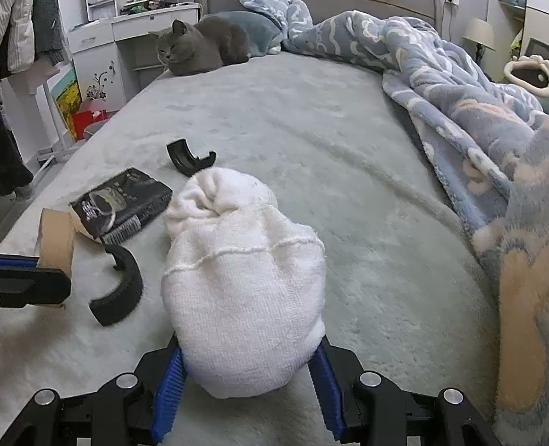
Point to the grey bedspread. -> <320, 158>
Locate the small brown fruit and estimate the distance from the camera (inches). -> I don't see any small brown fruit in this image.
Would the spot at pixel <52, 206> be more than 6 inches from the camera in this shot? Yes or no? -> yes
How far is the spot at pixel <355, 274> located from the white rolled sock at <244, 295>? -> around 4.0 inches
